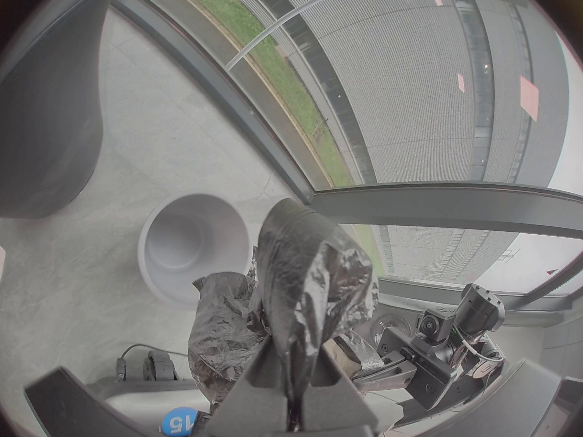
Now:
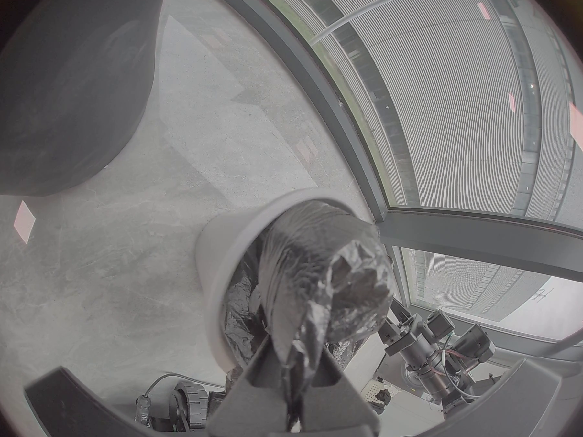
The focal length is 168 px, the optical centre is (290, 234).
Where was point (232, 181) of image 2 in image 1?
[166, 190]
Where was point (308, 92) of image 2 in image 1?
[223, 108]
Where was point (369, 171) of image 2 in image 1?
[287, 163]
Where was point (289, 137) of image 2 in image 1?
[208, 149]
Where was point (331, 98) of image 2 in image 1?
[243, 110]
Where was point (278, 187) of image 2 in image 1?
[202, 188]
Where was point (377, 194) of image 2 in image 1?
[298, 181]
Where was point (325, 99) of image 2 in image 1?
[236, 111]
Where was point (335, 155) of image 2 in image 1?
[252, 155]
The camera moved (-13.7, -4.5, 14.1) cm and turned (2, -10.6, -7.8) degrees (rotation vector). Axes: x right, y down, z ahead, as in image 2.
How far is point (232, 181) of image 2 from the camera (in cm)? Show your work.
Match in image 1: (166, 190)
Lens distortion: too large to triangulate
Depth by eye: about 32.9 cm
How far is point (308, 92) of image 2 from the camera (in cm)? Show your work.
Match in image 1: (223, 108)
Lens distortion: too large to triangulate
Depth by eye: about 40.4 cm
